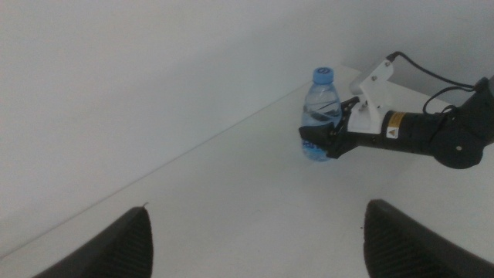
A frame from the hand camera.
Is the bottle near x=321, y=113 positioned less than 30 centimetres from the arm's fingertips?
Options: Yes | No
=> No
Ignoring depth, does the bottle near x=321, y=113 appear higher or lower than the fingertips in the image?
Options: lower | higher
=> higher
